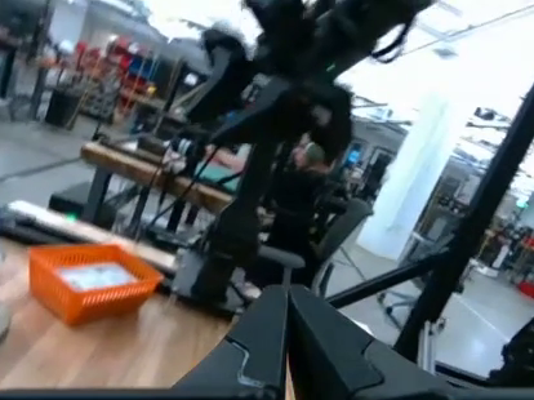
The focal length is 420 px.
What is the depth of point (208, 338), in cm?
62.8
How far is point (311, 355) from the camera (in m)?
0.077
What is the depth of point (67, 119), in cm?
468.1
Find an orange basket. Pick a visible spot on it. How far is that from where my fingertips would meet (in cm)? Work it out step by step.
Where the fingertips would meet: at (294, 307), depth ≈ 11.0 cm
Orange basket: at (79, 307), depth ≈ 51.4 cm
Ahead = object depth - fingertip depth = 51.4 - 11.0 = 40.4 cm
Right of the fingertips ≈ -22.8 cm
Down from the fingertips ≈ 7.1 cm
Total distance = √(ahead² + right² + down²) = √(40.4² + (-22.8)² + 7.1²) = 46.9 cm
